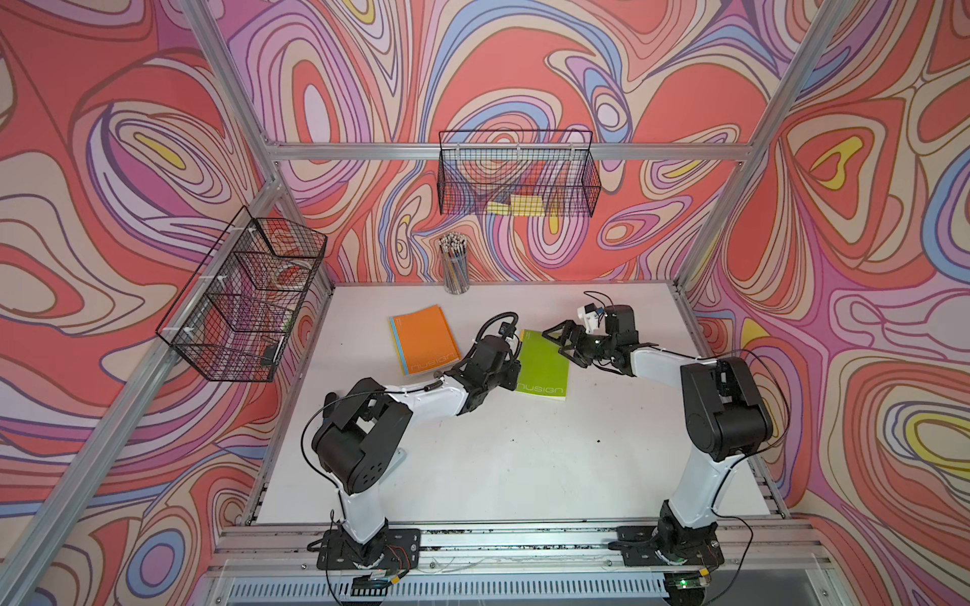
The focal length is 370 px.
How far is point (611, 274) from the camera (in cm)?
124.1
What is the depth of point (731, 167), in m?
0.96
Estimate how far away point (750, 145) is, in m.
0.90
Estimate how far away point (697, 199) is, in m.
1.04
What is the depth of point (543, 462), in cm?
86.6
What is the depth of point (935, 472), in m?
0.56
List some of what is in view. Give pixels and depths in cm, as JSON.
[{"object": "remaining cream lined notebook", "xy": [424, 339], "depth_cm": 105.5}, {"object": "metal pen cup", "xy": [455, 256], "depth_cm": 108.9}, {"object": "yellow sticky notes", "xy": [528, 206], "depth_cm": 84.1}]
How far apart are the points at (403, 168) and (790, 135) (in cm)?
90.9
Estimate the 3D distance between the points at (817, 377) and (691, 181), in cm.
56.2
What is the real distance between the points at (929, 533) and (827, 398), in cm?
23.7
